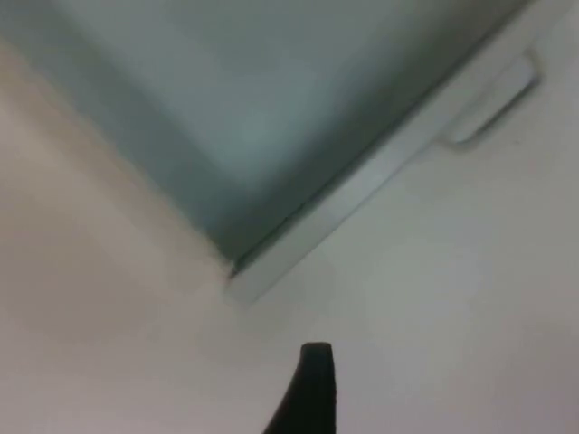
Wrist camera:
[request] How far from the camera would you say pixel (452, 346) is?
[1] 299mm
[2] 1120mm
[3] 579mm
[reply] [1] 299mm
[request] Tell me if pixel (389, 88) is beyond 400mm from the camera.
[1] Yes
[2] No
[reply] [2] No
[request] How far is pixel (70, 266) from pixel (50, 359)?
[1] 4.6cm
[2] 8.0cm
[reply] [1] 4.6cm
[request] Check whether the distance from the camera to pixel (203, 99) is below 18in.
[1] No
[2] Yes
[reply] [2] Yes
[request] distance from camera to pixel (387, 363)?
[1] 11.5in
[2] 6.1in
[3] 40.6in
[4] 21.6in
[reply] [1] 11.5in
